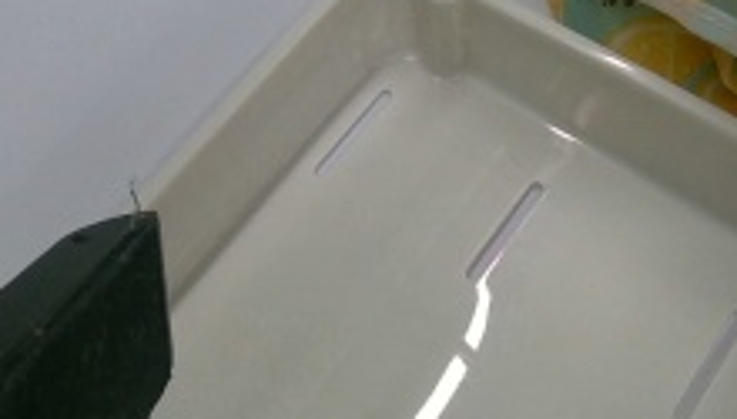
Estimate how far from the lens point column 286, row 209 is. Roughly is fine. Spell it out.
Two hundred sixteen millimetres
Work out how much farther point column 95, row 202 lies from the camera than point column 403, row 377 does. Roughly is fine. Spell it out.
Thirty-four millimetres
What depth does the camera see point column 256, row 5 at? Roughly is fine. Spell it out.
Two hundred forty-nine millimetres
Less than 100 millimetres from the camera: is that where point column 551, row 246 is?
No
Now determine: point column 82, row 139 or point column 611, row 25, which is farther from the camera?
Point column 82, row 139
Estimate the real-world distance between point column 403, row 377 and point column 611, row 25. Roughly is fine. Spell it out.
One hundred twelve millimetres
